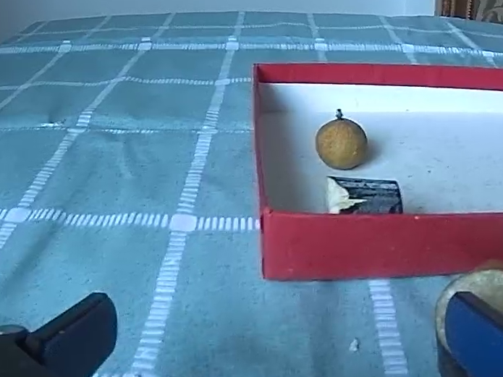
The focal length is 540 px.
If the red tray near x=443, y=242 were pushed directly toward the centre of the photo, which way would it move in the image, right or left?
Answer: Left
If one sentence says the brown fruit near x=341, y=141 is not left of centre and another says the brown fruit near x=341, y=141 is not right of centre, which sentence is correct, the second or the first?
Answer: The first
